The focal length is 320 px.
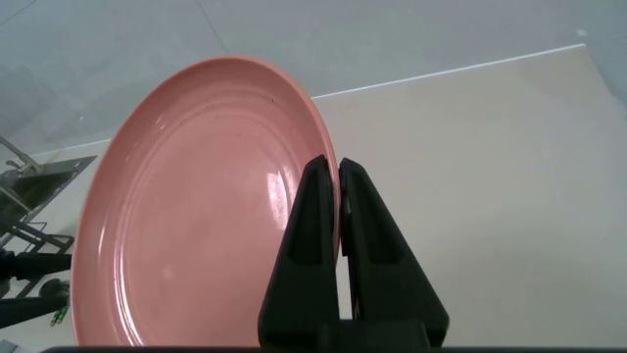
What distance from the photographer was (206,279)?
0.500 feet

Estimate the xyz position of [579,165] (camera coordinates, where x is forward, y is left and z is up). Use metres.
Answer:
(0.340, -0.288, 0.015)

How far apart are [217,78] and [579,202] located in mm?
354

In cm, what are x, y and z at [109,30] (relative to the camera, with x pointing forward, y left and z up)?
(72.6, 46.3, 33.9)

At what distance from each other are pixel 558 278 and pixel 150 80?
0.891m

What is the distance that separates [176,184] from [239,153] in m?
0.043

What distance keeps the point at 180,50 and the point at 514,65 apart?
0.662 m

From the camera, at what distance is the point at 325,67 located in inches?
25.75

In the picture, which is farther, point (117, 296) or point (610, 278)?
point (610, 278)

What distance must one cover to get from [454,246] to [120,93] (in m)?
0.932

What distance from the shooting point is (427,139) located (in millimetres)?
461

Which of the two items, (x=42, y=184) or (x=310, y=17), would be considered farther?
(x=42, y=184)

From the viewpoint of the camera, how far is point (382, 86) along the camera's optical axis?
615 millimetres

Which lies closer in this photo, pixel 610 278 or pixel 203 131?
pixel 203 131

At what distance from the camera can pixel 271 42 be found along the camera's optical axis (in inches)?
25.34

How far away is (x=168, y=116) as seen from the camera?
17.5cm

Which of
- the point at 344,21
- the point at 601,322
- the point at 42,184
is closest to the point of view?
the point at 601,322

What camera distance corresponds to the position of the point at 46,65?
0.866 meters

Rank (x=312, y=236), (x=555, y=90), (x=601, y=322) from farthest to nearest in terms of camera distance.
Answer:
(x=555, y=90), (x=601, y=322), (x=312, y=236)

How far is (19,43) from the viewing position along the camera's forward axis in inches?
32.54

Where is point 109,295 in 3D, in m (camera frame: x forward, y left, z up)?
(0.170, 0.108, -0.062)

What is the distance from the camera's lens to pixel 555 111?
405 millimetres

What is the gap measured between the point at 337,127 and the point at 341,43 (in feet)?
0.557
